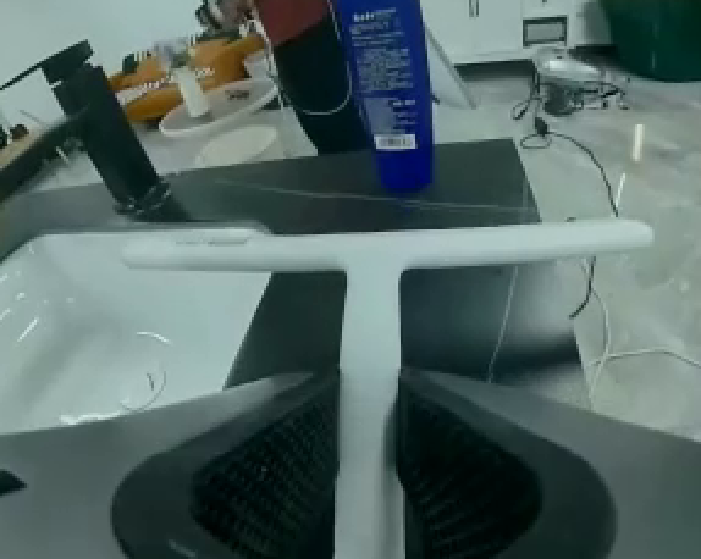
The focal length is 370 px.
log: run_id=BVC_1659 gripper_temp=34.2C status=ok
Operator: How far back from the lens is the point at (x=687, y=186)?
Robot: 115.8 centimetres.
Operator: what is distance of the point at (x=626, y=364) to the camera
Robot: 86.8 centimetres.
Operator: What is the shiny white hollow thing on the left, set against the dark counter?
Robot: It's a sink basin.
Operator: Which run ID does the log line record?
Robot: The run ID in the log is BVC_1659.
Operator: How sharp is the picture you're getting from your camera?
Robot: It's rather soft and blurry, so fine details such as small print are hard to make out.
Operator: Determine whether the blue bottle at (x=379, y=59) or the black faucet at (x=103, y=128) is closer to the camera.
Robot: The blue bottle.
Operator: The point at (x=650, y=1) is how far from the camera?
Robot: 135.0 centimetres.
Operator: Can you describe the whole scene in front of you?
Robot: I'm holding a white T-shaped tool over a dark countertop with a white basin on the left. A tap and a tall bottle stand toward the back of the counter. Beyond it are a pale floor with loose cables, white cabinets and someone in dark trousers.
